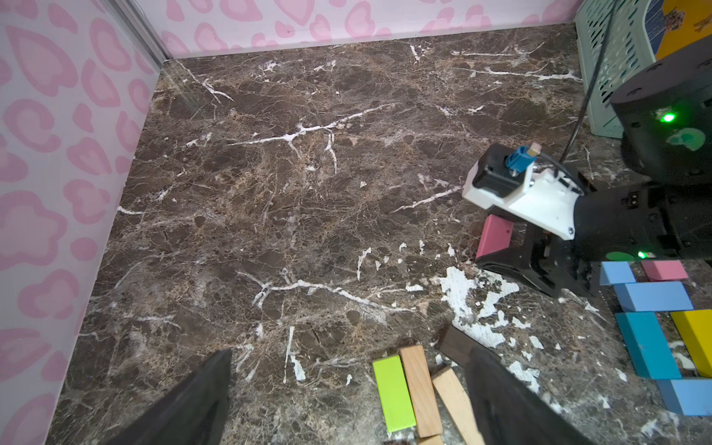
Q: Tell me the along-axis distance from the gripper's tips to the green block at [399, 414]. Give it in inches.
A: 3 inches or so.
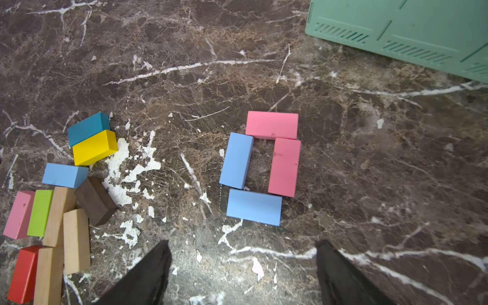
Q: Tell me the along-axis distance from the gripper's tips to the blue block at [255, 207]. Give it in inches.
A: 3 inches or so.
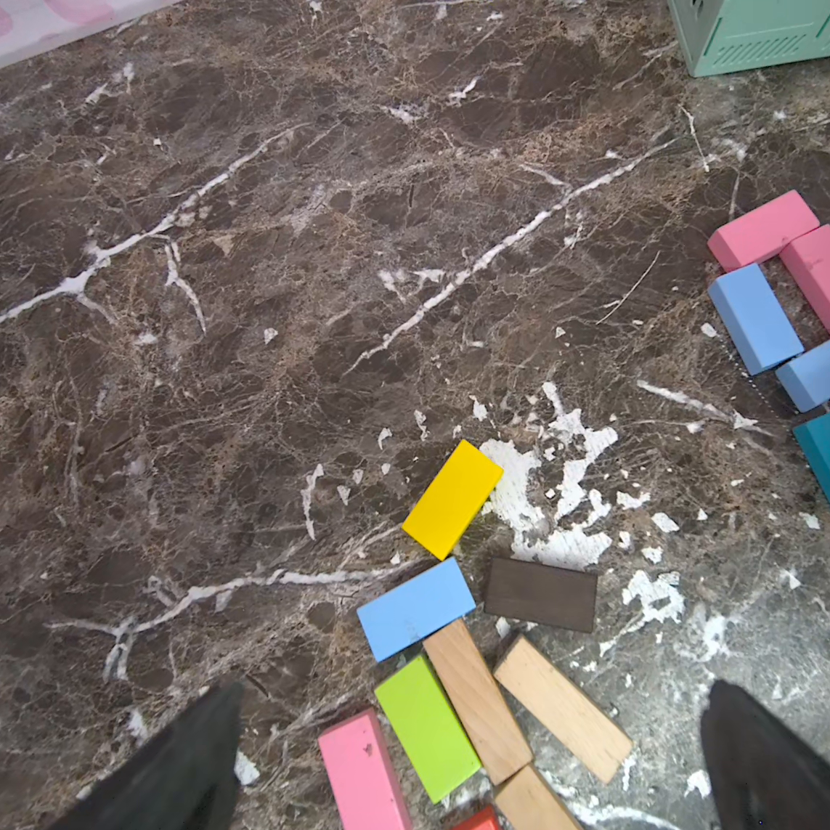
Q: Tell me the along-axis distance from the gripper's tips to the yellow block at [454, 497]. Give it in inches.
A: 7 inches or so.
